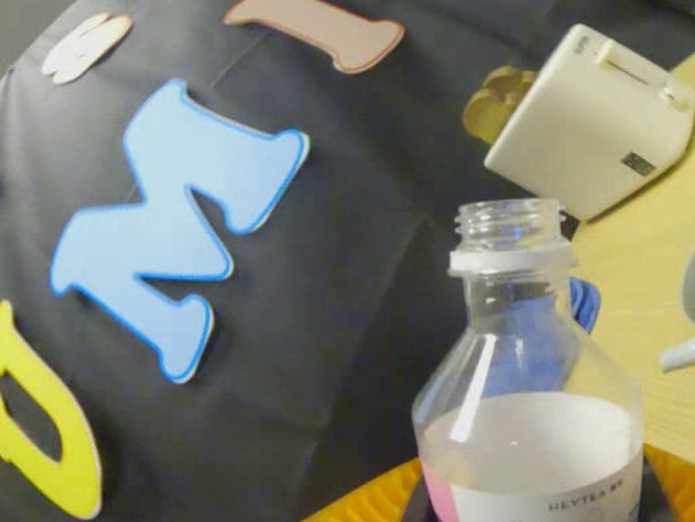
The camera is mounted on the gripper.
Q: From this vantage point, how far off is the surface at (x=496, y=115) in cm? Digits only.
A: 45.6
Q: How far does the camera sit from the surface at (x=363, y=388) in cm? Digits only.
A: 53.6
Q: The surface at (x=245, y=198) or the surface at (x=660, y=439), which one's closer?
A: surface at (x=660, y=439)
Q: If I'm looking through this camera, how far away is the surface at (x=421, y=283) in cm? Digits only.
A: 55.3
